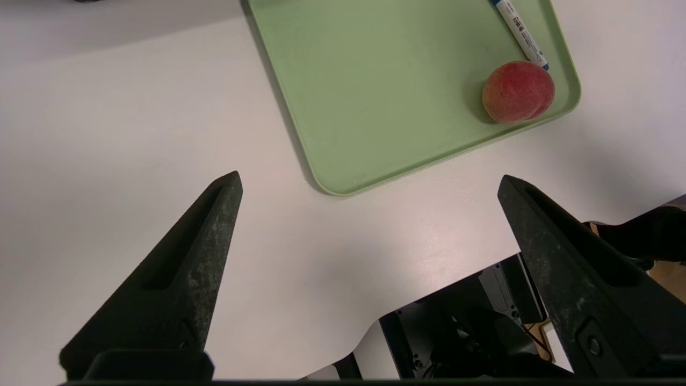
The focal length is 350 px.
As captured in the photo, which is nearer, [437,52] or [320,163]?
[320,163]

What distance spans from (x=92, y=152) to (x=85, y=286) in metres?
0.13

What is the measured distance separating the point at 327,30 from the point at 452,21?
162 millimetres

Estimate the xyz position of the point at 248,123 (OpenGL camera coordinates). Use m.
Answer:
(-0.101, 0.075, -0.373)

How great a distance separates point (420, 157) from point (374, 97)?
0.290ft

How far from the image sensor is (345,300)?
380 millimetres

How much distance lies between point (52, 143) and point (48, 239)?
93 millimetres

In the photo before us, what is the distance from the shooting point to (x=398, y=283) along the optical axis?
15.52 inches

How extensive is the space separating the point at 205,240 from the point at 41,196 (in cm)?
34.7

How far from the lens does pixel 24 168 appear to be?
326 millimetres

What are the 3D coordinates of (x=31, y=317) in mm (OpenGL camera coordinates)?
(-289, -116, -317)

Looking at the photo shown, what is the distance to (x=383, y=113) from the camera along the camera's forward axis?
1.329 ft

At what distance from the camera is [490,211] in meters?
0.43

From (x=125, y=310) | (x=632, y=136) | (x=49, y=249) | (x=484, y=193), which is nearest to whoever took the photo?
(x=125, y=310)

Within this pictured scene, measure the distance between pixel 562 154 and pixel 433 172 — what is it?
0.19 m

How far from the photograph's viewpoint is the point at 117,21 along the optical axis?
1.161 ft

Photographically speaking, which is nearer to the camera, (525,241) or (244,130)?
(525,241)

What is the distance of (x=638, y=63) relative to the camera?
49.6 cm

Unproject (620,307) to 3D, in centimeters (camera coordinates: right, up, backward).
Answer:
(5.6, -2.3, -6.9)

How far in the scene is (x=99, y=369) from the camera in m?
0.06

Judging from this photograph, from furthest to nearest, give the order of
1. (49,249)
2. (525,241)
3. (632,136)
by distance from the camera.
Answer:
(632,136) → (49,249) → (525,241)

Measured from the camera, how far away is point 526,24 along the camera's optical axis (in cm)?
45.8

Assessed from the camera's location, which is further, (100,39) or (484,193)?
(484,193)
